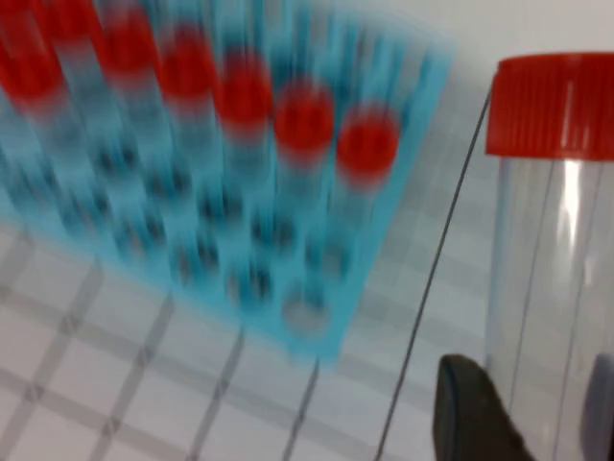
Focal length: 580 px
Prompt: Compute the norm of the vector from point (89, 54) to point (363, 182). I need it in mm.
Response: About 194 mm, straight-line.

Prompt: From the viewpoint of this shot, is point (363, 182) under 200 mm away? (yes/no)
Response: no

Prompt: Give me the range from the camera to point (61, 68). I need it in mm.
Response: The camera is 371 mm from point (61, 68).

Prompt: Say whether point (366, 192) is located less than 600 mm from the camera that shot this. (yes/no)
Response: yes

